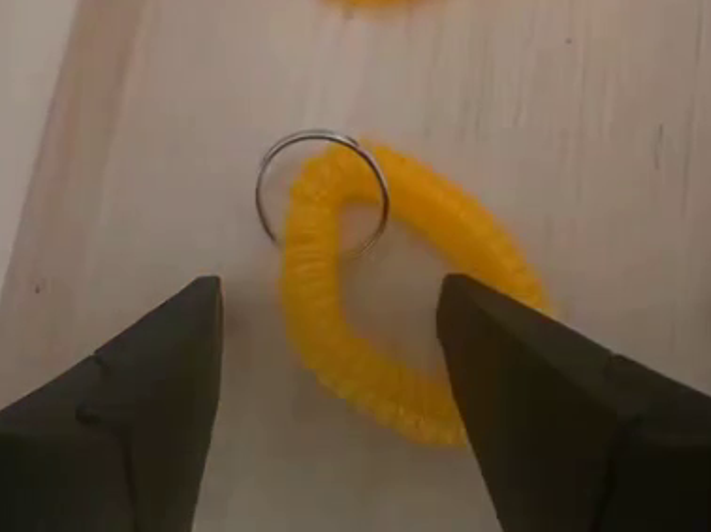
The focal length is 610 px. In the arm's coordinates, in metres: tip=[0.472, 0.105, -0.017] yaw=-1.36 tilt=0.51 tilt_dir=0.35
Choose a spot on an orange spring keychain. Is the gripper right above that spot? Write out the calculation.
Orange spring keychain: pixel (390, 290)
Spot straight below the gripper: (338, 303)
Offset right in the image: about 0.008 m
Offset up in the image: about 0.002 m
Image right, in the arm's axes = (cos(yaw), sin(yaw)) = (cos(-1.36), sin(-1.36)) = (0.209, -0.978)
Image up, in the arm's axes = (-sin(yaw), cos(yaw)) = (0.978, 0.209)
Move = offset right * image right + offset up * image up = 0.008 * (0.209, -0.978) + 0.002 * (0.978, 0.209) = (0.004, -0.007) m
New position = tip + move = (0.472, 0.105) + (0.004, -0.007) = (0.476, 0.098) m
Distance to move = sqrt(0.004^2 + (-0.007)^2) = 0.008 m
Lined up (within 0.02 m)? 0.008 < 0.02, so yes
